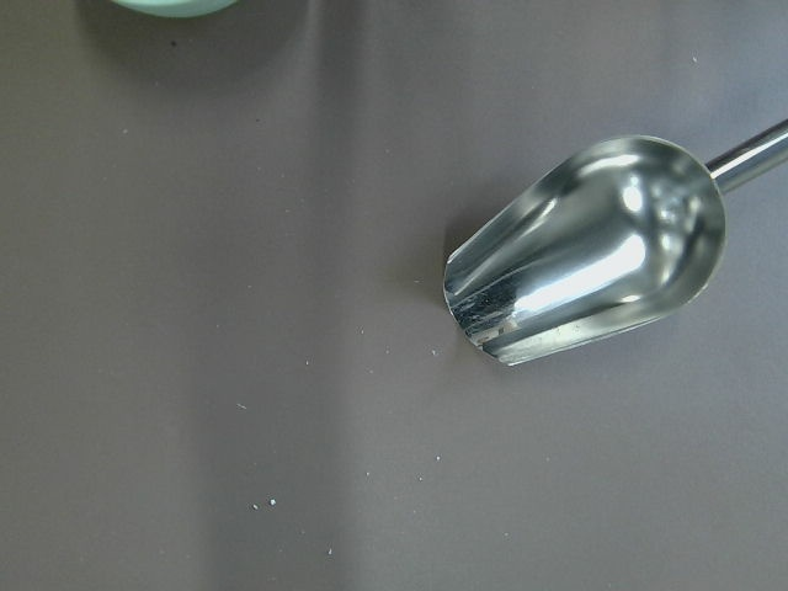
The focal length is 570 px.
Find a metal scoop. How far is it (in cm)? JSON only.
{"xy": [591, 246], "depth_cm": 30.4}
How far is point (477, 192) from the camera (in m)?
0.332
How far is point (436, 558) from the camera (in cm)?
34.3
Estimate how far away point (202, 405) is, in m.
0.340
